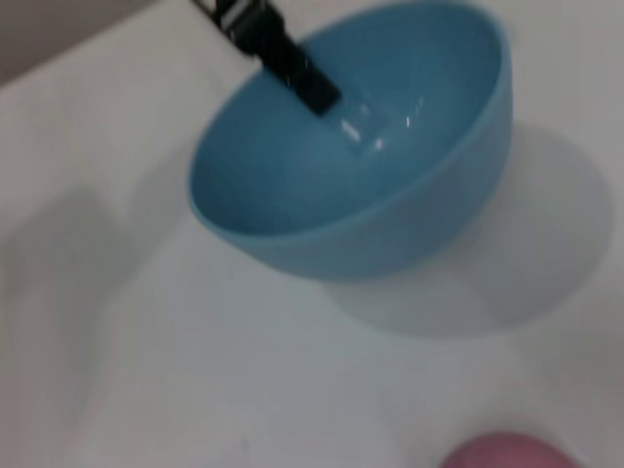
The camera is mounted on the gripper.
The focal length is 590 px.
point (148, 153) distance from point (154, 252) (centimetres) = 11
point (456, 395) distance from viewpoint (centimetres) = 28
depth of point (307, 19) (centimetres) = 51
